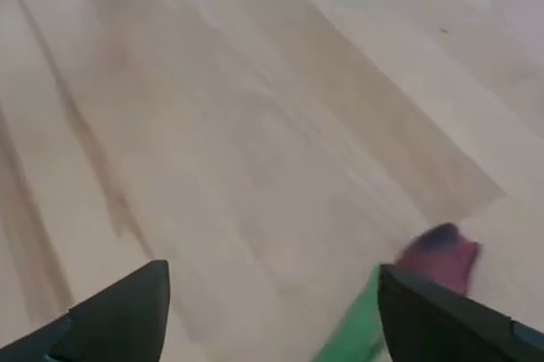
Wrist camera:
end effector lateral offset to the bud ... Right 3.2 in.
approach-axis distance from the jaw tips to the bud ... 3.0 in.
